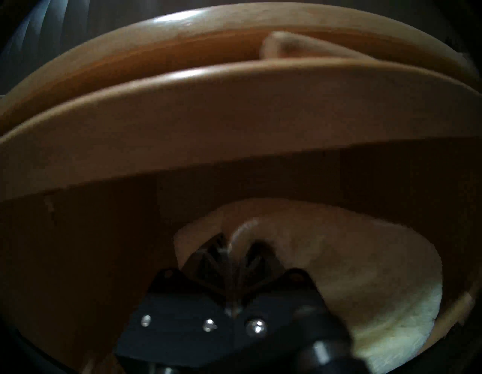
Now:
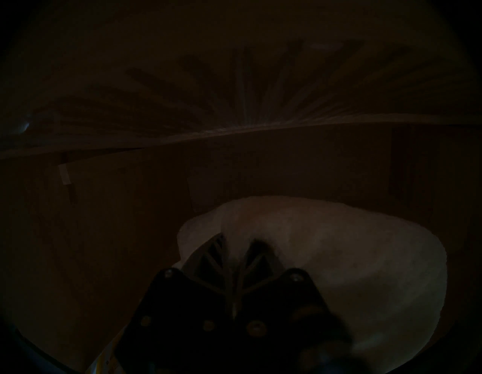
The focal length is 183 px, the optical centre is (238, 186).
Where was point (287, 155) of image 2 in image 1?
[247, 168]
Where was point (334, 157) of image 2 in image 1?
[288, 167]
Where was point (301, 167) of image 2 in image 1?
[259, 178]
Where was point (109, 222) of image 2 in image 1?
[87, 240]
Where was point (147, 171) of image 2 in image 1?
[117, 192]
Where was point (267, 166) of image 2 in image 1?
[230, 179]
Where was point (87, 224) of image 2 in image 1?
[69, 242]
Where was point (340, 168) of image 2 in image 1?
[294, 177]
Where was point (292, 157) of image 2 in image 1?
[251, 169]
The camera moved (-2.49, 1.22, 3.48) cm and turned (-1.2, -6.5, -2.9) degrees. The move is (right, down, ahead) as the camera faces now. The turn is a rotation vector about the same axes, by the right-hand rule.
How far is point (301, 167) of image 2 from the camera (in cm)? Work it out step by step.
In image 1: (259, 178)
Lens distortion: small
With the camera's turn undone = (259, 178) rotated by (1.2, 6.5, 2.9) degrees = (281, 176)
Parallax in x = 281 - 301 = -20 px
Pixels from centre = 281 - 238 = 43 px
Depth = (focal length * move right - pixels from centre * move ahead) / parallax = (183 * (-2.49) - 43 * 3.48) / (-20) = (-455.67 - 149.64) / (-20) = -605.31 / (-20) = 30.3 cm
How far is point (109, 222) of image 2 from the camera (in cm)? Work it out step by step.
In image 1: (87, 240)
Lens distortion: too large to triangulate
Estimated depth: about 14.5 cm
